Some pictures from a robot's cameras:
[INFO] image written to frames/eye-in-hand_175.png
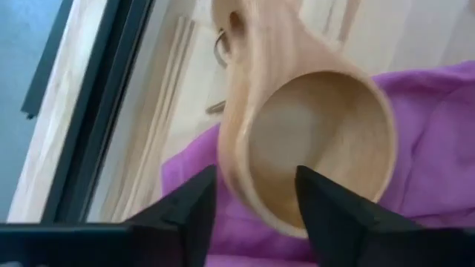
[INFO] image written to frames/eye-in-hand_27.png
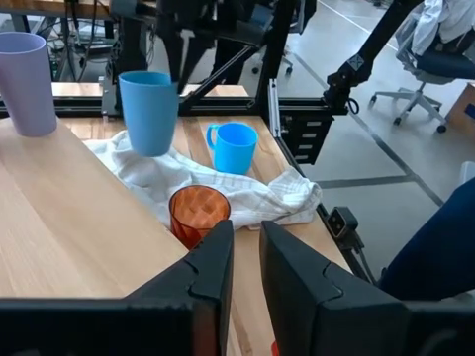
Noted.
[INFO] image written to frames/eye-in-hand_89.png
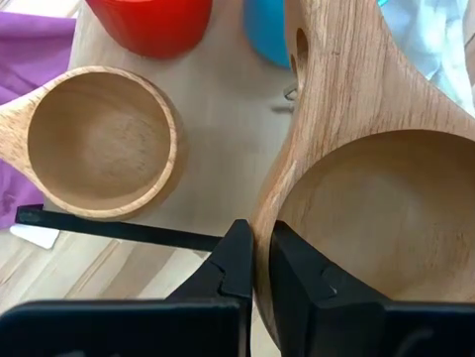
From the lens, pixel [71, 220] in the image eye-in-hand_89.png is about 207mm away.
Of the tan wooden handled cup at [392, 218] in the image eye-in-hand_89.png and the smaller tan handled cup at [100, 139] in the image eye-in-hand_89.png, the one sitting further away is the smaller tan handled cup.
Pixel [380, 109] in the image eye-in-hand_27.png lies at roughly 3116mm from the camera.
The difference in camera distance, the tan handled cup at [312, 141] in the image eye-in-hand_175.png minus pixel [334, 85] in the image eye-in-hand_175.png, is 42mm.
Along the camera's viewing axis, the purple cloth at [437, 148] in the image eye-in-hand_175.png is 199mm out.
